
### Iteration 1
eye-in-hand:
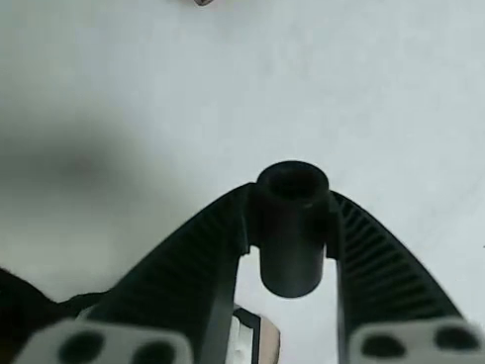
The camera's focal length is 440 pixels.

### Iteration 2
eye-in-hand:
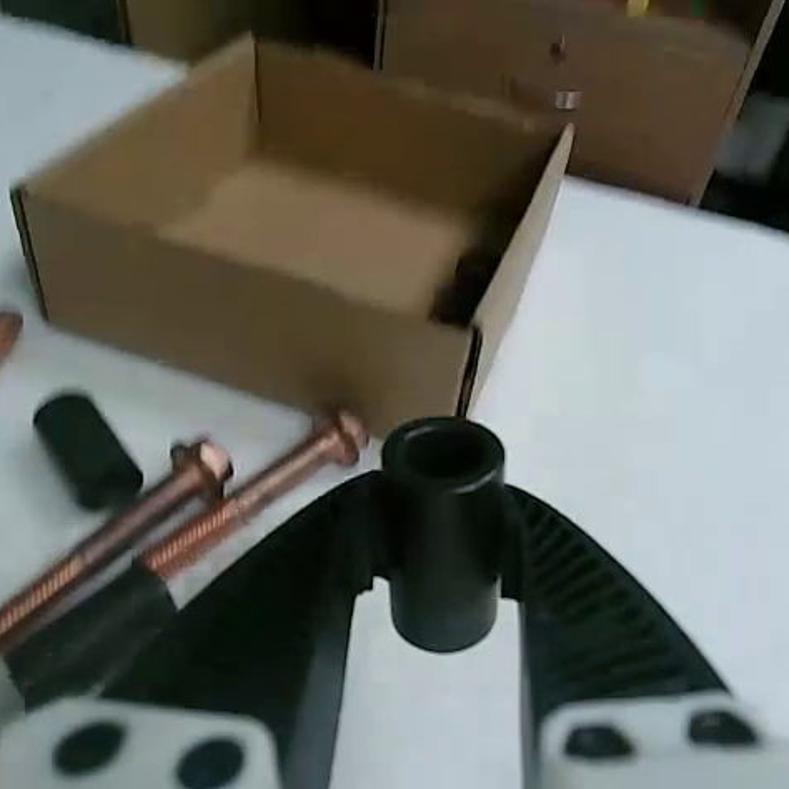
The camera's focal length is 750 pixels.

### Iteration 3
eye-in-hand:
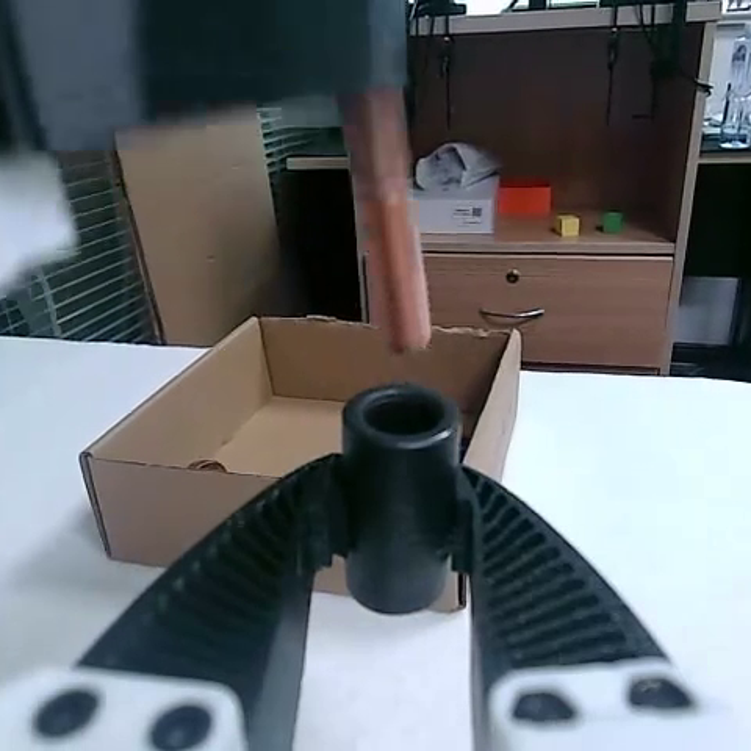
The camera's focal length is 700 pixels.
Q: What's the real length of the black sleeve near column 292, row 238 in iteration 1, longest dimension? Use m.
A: 0.043 m
